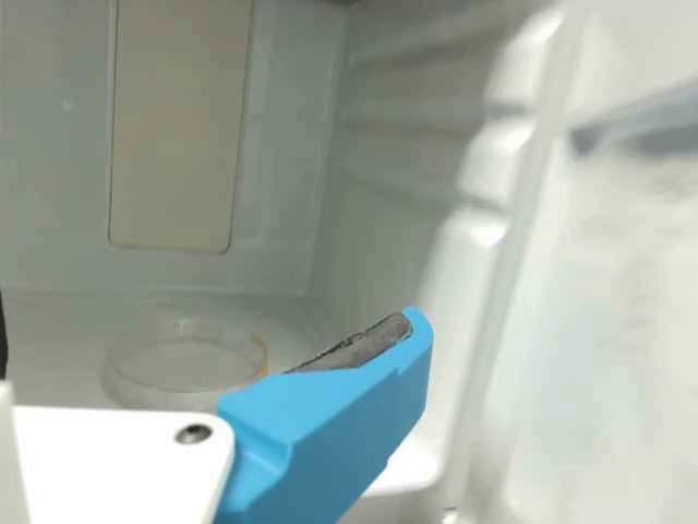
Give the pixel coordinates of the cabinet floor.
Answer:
(49, 332)
